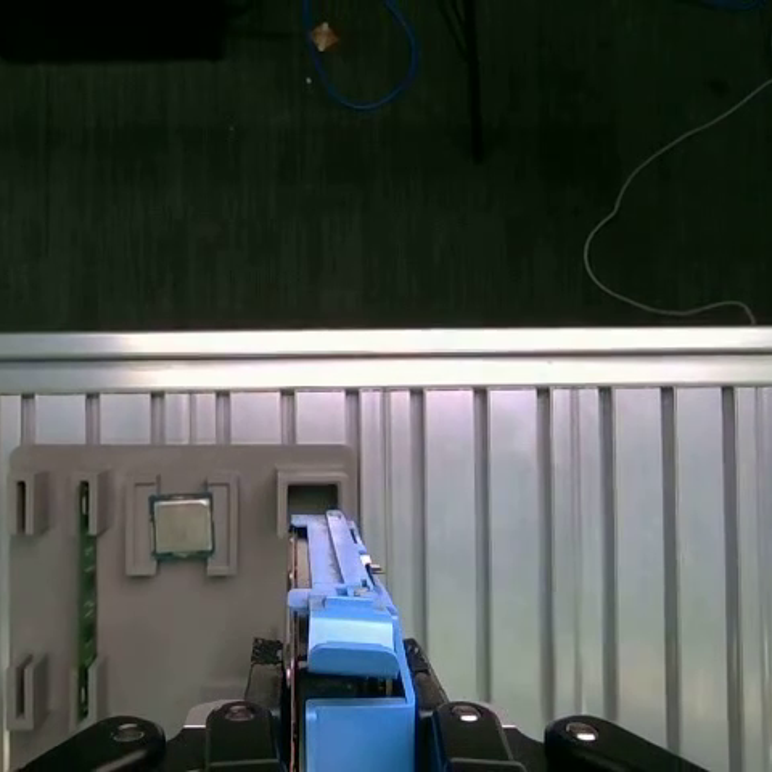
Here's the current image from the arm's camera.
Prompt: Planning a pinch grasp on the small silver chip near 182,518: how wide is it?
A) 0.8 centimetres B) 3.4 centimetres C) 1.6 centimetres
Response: B

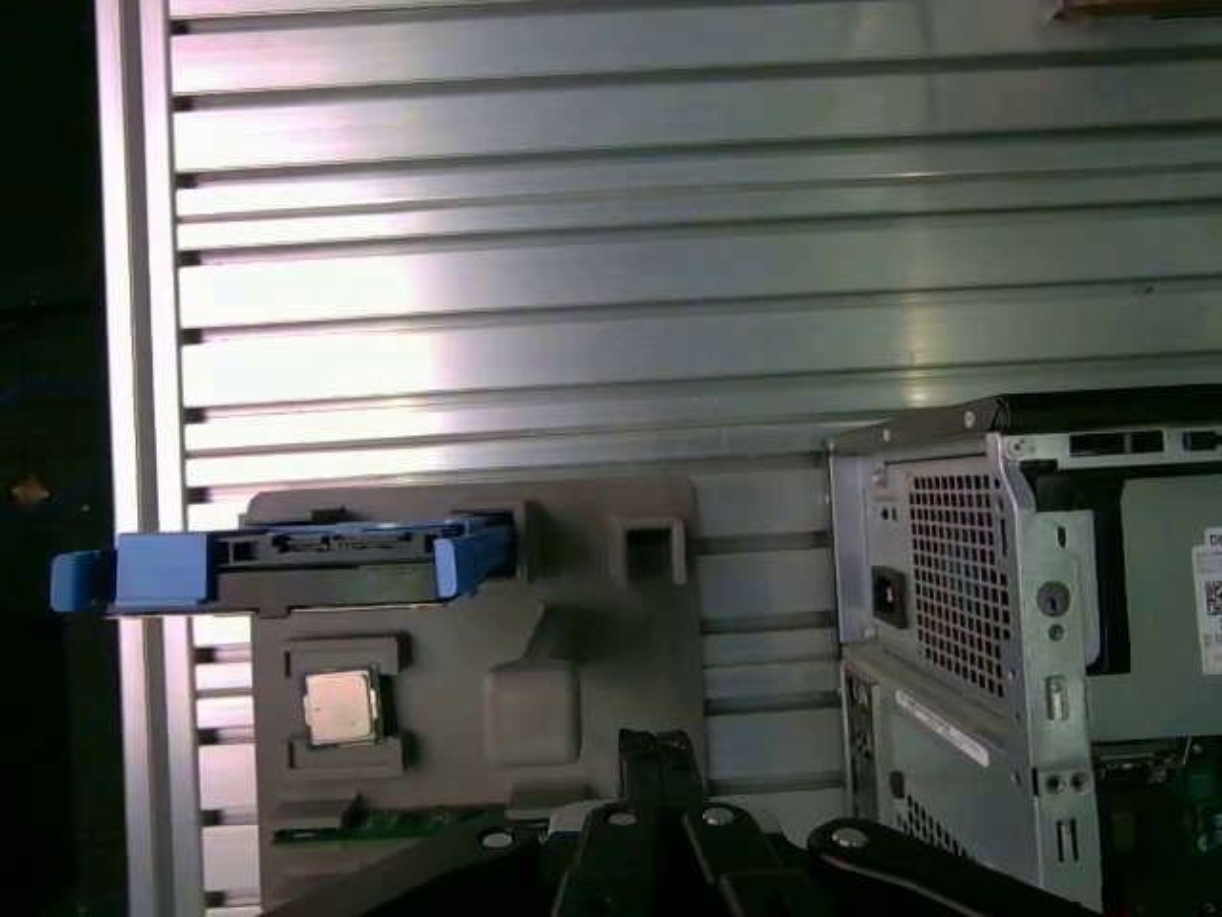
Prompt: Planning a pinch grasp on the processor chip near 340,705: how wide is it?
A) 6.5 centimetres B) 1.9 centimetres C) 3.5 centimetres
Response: C

